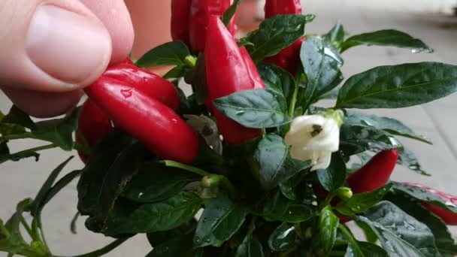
camera-nearest of the white flower and the spot at [154, 84] = the white flower
depth reading for the plant stem near [186, 167] = 167mm
the red chili pepper near [227, 77] z-depth = 159mm
camera depth of the green leaf near [150, 215] = 164mm
farther item, the spot at [318, 195] vs the spot at [80, 82] = the spot at [318, 195]
camera range to the spot at [84, 56] = 155mm
